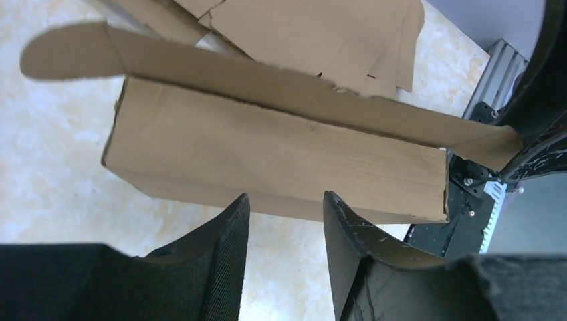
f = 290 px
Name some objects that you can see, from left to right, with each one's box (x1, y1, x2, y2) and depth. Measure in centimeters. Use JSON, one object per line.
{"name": "brown cardboard sheet", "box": [21, 23, 522, 171], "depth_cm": 15.6}
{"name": "brown cardboard sheet", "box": [101, 0, 209, 44], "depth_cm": 40.5}
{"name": "brown cardboard sheet", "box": [103, 77, 447, 223], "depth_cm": 18.4}
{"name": "brown cardboard sheet", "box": [211, 0, 374, 75], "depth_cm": 45.7}

